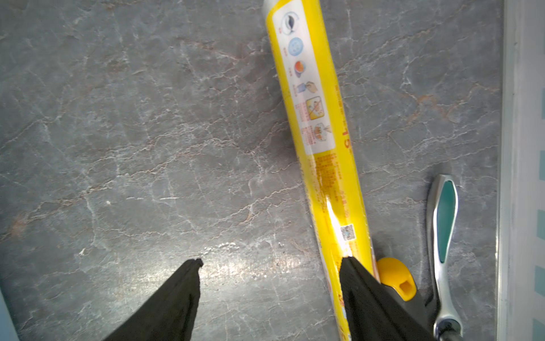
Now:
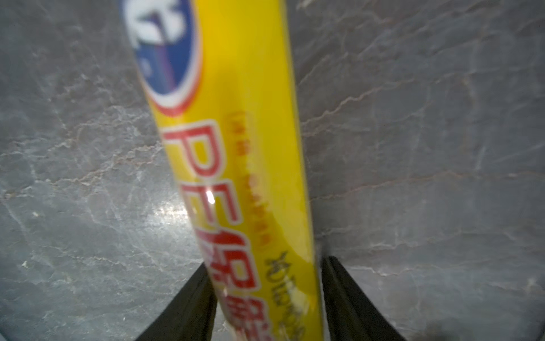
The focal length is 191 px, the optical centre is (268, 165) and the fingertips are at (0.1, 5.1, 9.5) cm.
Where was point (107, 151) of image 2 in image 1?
[173, 149]
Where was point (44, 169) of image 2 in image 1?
[126, 166]
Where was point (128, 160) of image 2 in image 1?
[185, 153]
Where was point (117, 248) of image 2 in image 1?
[166, 220]
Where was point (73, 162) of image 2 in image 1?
[149, 159]
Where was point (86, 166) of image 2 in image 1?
[156, 161]
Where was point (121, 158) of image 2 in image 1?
[181, 153]
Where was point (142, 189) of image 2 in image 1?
[191, 171]
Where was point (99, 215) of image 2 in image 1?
[158, 195]
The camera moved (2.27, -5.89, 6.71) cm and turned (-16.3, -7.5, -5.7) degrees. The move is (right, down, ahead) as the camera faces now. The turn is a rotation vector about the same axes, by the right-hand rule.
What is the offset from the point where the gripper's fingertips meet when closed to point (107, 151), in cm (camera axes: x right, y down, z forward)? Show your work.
Match in image 1: (173, 149)
Lens distortion: small
With the camera's turn undone = (173, 149) rotated by (16.3, 7.5, 5.7) degrees = (202, 85)
Disparity in x = 202 − 107 = 95 px
Pixels from centre = 202 − 268 = -66 px
Depth = (focal length × move right − pixels from centre × move ahead) ÷ disparity = (191 × 2.27 − (-66) × 6.71) ÷ 95 = (433.57 − (-442.86)) ÷ 95 = 876.43 ÷ 95 = 9.2 cm
Right of the camera = (x − centre x) × depth ÷ focal length = (107 − 268) × 9.2 ÷ 191 = -7.8 cm
Down from the camera = (y − centre y) × depth ÷ focal length = (151 − 165) × 9.2 ÷ 191 = -0.7 cm
From the fingertips = (right, down, depth) − fingertips = (-7.8, -0.7, 9.2) − (0.1, 5.1, 9.5) = (-7.9, -5.8, -0.3) cm
Would closing now pinch that exact spot? no
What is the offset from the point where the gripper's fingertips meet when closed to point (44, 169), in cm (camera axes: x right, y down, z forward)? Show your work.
Match in image 1: (126, 166)
Lens distortion: small
With the camera's turn undone = (126, 166) rotated by (16.3, 7.5, 5.7) degrees = (159, 100)
Disparity in x = 159 − 44 = 115 px
Pixels from centre = 159 − 268 = -109 px
Depth = (focal length × move right − pixels from centre × move ahead) ÷ disparity = (191 × 2.27 − (-109) × 6.71) ÷ 115 = (433.57 − (-731.39)) ÷ 115 = 1164.96 ÷ 115 = 10.1 cm
Right of the camera = (x − centre x) × depth ÷ focal length = (44 − 268) × 10.1 ÷ 191 = -11.8 cm
Down from the camera = (y − centre y) × depth ÷ focal length = (169 − 165) × 10.1 ÷ 191 = 0.2 cm
From the fingertips = (right, down, depth) − fingertips = (-11.8, 0.2, 10.1) − (0.1, 5.1, 9.5) = (-11.9, -4.9, 0.6) cm
Would closing now pinch that exact spot? no
